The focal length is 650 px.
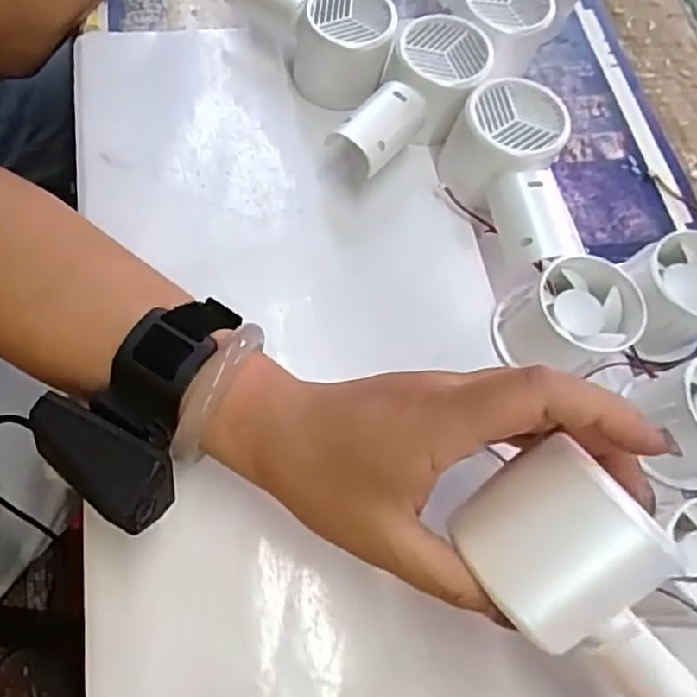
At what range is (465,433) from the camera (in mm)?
239

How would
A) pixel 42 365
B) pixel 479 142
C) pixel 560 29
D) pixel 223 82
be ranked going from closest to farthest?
pixel 42 365
pixel 479 142
pixel 223 82
pixel 560 29

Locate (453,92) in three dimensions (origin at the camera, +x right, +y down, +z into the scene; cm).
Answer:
(5.6, -14.9, 37.5)

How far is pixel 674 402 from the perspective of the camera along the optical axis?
0.34 m

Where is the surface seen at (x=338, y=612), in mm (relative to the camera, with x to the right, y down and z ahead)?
(-9, 118, 317)

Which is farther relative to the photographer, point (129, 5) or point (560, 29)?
point (560, 29)

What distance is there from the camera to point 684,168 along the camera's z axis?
446 mm

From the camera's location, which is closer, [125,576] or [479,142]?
[125,576]

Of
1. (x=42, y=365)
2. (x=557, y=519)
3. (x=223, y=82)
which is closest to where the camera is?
(x=557, y=519)

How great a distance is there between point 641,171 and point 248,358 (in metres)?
0.30

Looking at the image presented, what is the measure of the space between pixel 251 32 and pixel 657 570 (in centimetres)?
38.1

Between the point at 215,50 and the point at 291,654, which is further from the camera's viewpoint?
the point at 215,50

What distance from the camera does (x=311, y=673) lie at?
0.31m

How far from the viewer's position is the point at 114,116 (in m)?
0.38

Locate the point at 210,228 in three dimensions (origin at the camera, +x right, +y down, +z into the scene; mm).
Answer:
(-84, -72, 370)

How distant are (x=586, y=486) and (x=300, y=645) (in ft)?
0.48

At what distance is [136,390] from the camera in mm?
276

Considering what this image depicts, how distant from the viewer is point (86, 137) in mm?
372

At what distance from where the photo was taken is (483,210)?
1.317 ft

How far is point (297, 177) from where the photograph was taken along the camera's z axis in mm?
393

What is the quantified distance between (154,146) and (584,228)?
266 mm

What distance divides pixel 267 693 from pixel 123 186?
0.897ft

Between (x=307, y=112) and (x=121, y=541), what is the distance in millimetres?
281
